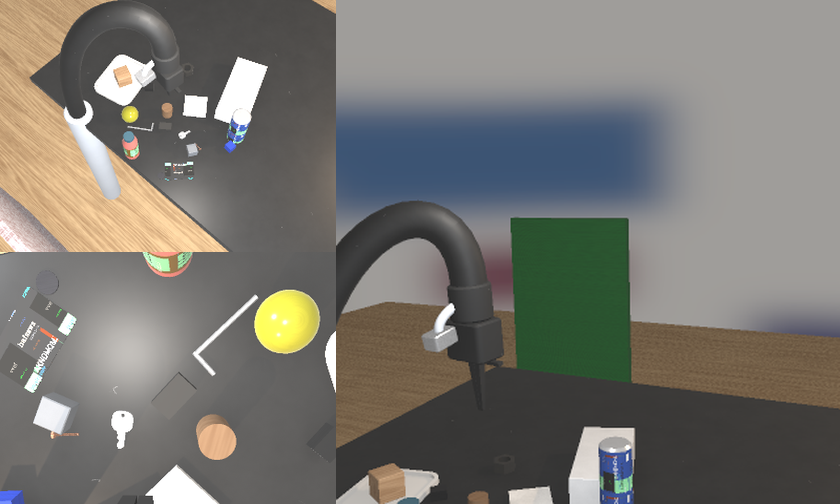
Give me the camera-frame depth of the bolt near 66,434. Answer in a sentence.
From where the picture was taken, the bolt near 66,434 is about 321 mm away.
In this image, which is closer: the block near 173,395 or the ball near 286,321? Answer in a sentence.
Of the two, the block near 173,395 and the ball near 286,321, the one nearest the camera is the ball.
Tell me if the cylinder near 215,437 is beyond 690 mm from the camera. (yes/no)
no
